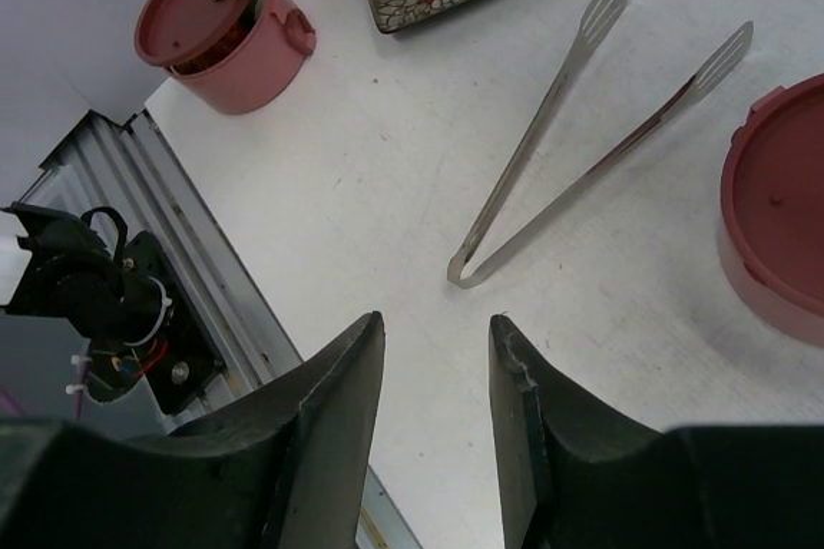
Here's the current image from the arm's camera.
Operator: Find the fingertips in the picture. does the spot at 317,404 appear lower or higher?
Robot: In the picture, the spot at 317,404 appears lower than the fingertips.
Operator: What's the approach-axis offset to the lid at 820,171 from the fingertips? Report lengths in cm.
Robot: Looks like 15.0 cm.
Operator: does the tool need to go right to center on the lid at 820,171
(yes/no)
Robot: yes
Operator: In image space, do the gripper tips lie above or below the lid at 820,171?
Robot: The gripper tips appear below the lid at 820,171 in the photo.
